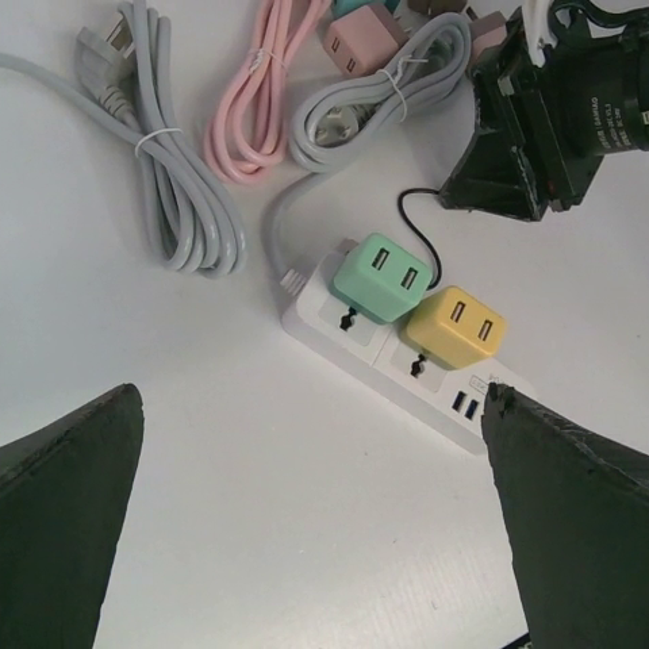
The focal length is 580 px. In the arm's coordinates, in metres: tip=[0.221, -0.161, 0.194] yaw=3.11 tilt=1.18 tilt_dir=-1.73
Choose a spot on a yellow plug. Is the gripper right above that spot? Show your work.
Yellow plug: at (456, 327)
Going straight down, the gripper lands at: (216, 449)
Error right in the image ≈ 0.110 m
Error up in the image ≈ 0.057 m
Image right, in the arm's axes = (cos(yaw), sin(yaw)) = (cos(3.11), sin(3.11)) = (-1.000, 0.032)
Image up, in the arm's axes = (-sin(yaw), cos(yaw)) = (-0.032, -1.000)
Move = error right × image right + error up × image up = 0.110 × (-1.000, 0.032) + 0.057 × (-0.032, -1.000) = (-0.112, -0.053) m
New position = tip + move = (0.221, -0.161) + (-0.112, -0.053) = (0.109, -0.214) m
Length of the move = √((-0.112)² + (-0.053)²) = 0.124 m
Lined up (within 0.02 m)? 0.124 ≥ 0.02, so no
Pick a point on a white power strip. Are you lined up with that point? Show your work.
White power strip: at (356, 344)
Going straight down, the gripper lands at: (216, 449)
Error right in the image ≈ 0.073 m
Error up in the image ≈ 0.057 m
Image right, in the arm's axes = (cos(yaw), sin(yaw)) = (cos(3.11), sin(3.11)) = (-1.000, 0.032)
Image up, in the arm's axes = (-sin(yaw), cos(yaw)) = (-0.032, -1.000)
Move = error right × image right + error up × image up = 0.073 × (-1.000, 0.032) + 0.057 × (-0.032, -1.000) = (-0.075, -0.055) m
New position = tip + move = (0.221, -0.161) + (-0.075, -0.055) = (0.146, -0.216) m
Length of the move = √((-0.075)² + (-0.055)²) = 0.093 m
Lined up (within 0.02 m)? 0.093 ≥ 0.02, so no
